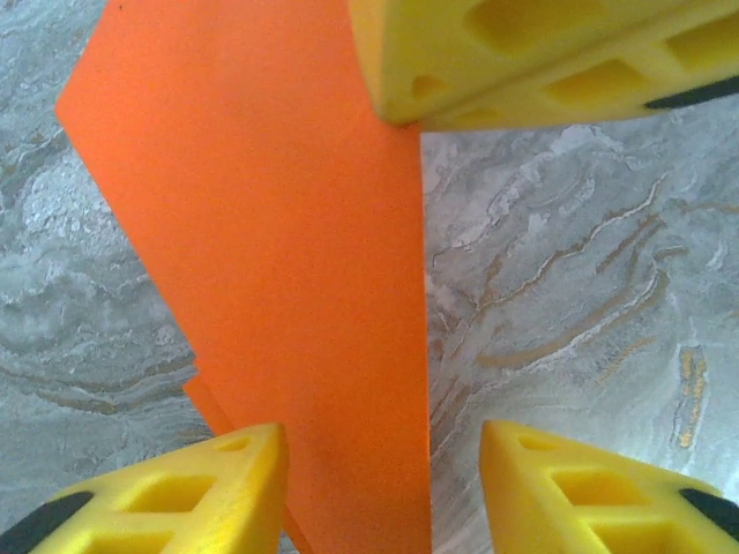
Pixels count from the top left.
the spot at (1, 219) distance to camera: 16.8cm
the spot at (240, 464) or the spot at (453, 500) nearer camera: the spot at (240, 464)
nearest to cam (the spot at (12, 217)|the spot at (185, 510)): the spot at (185, 510)
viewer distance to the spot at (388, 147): 7.1cm
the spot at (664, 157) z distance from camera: 12.3cm
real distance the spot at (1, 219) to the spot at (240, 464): 16.1cm
